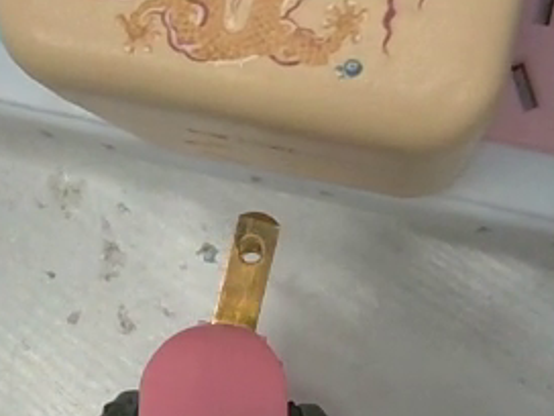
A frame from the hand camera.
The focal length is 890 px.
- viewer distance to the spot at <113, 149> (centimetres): 18.6
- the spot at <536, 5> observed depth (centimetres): 15.0
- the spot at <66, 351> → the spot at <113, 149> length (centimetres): 4.3
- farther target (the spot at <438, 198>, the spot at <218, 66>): spot at <438, 198>
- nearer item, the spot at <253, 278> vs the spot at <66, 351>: spot at <253, 278>
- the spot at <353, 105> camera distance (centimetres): 9.2
